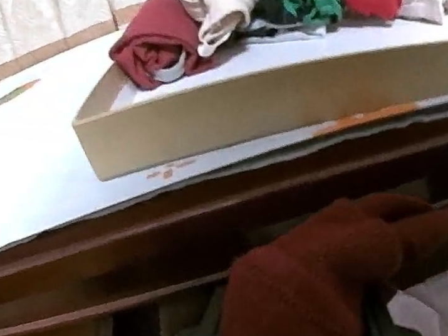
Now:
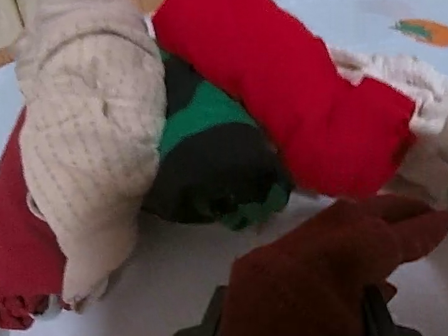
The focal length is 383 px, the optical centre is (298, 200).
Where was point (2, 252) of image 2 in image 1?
[155, 20]
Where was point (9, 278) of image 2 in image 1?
[160, 29]
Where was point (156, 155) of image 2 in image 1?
out of view
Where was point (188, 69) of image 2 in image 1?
out of view
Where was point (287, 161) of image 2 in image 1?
out of view
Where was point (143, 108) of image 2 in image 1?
out of view
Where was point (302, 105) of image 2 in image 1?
out of view
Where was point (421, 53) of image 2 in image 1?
out of view
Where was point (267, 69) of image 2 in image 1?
out of view
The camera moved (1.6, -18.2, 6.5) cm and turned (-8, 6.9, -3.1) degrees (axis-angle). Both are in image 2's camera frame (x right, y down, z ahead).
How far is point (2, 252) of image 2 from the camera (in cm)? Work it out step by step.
Same point in image 1: (155, 20)
Lens distortion: too large to triangulate
Estimated depth ≈ 13.3 cm
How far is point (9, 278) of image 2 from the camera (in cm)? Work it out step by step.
Same point in image 1: (160, 29)
Lens distortion: too large to triangulate
Estimated depth ≈ 13.0 cm
